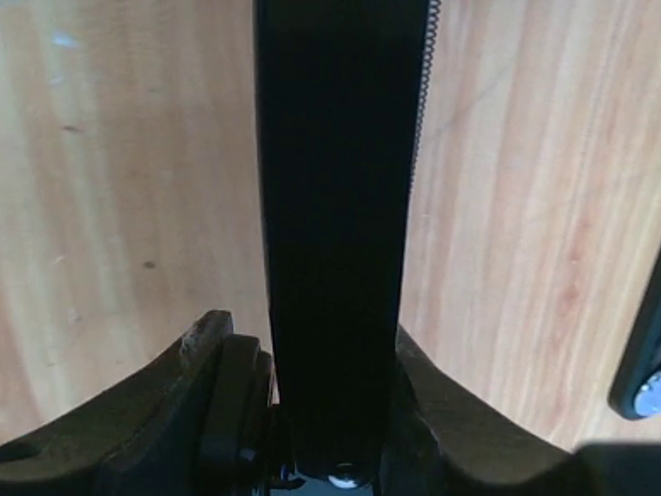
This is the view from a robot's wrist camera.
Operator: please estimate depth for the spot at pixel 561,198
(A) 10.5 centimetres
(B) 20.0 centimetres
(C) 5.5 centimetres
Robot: (B)
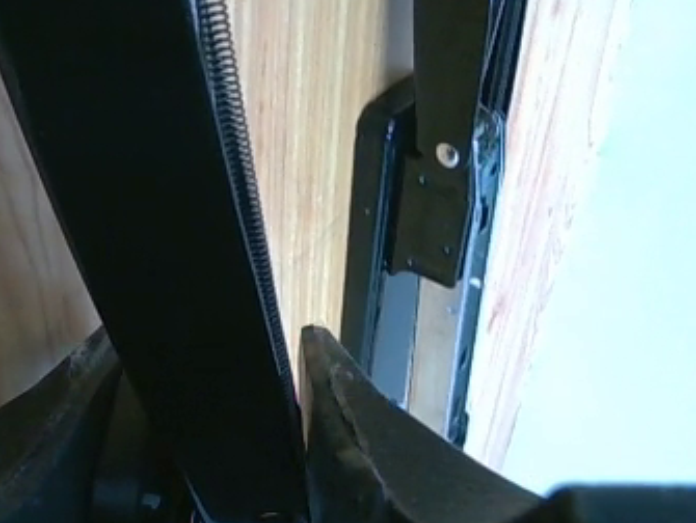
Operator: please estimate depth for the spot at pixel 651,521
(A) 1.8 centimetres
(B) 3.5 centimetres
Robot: (B)
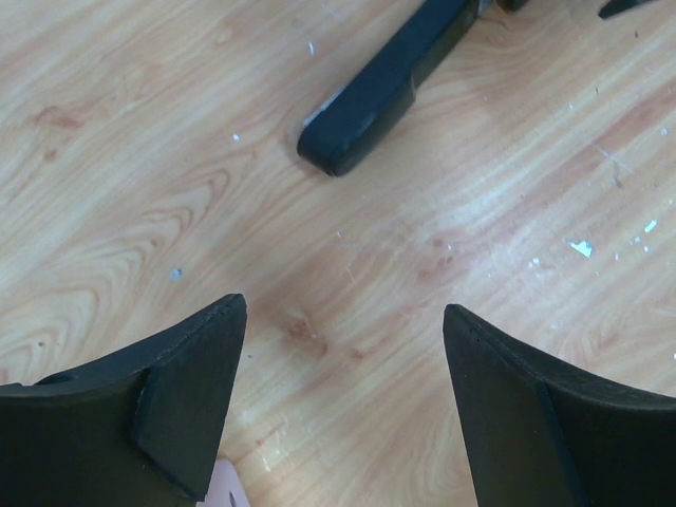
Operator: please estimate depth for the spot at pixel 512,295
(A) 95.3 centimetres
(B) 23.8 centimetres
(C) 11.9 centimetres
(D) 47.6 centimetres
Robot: (B)
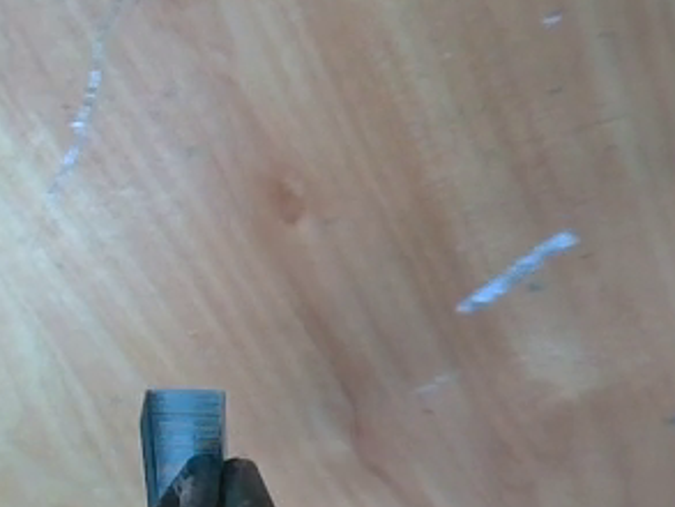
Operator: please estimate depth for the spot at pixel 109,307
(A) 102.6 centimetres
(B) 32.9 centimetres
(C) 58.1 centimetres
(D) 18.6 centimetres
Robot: (D)
